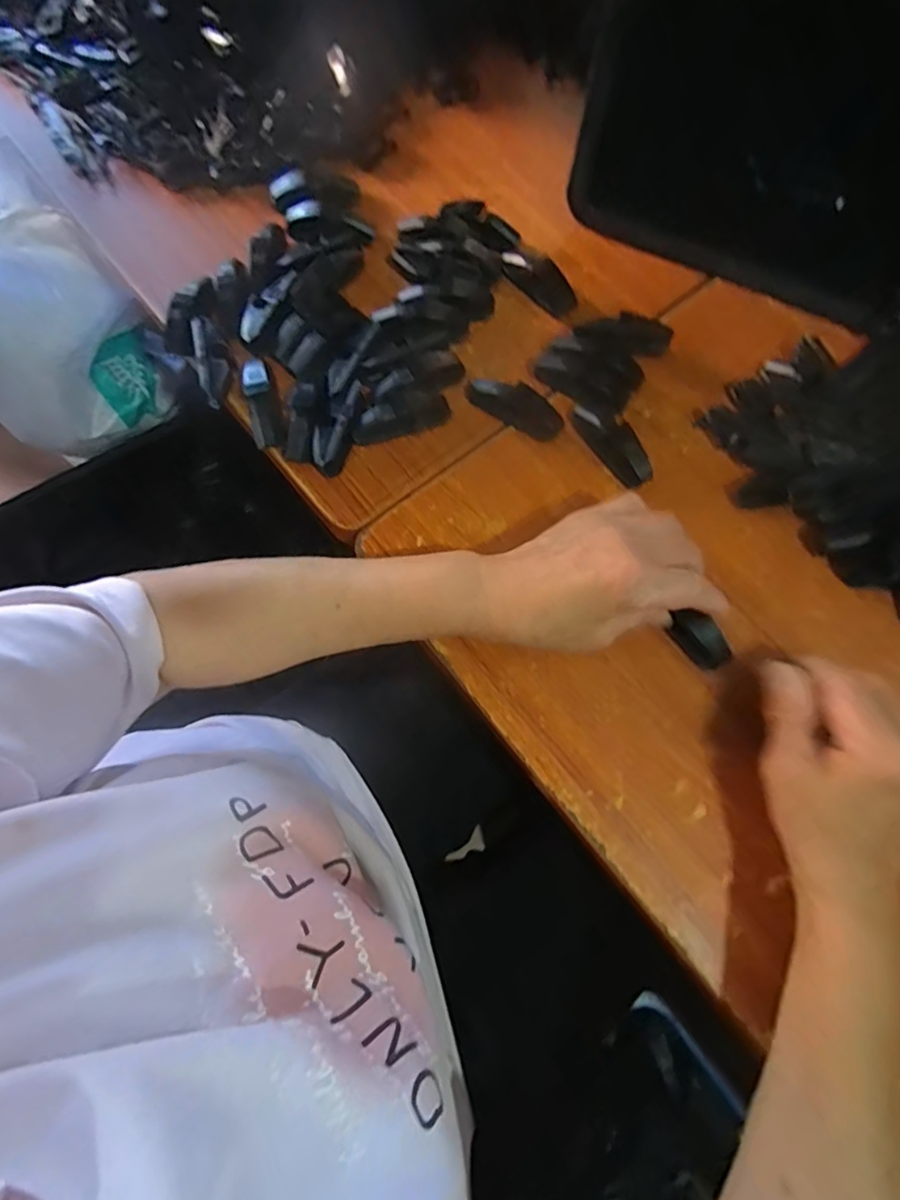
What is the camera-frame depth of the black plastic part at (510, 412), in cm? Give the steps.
Edge pixels: (469, 382), (564, 429)
Actual size across the line of sight ≈ 7.7 cm
Size in pixels = sqrt((564 - 469)^2 + (429 - 382)^2) = 106 px
Focal length ≈ 560 px
Distance from the camera = focal length * actual size / size in pixels = 560 * 7.7 / 106 = 40.7 cm
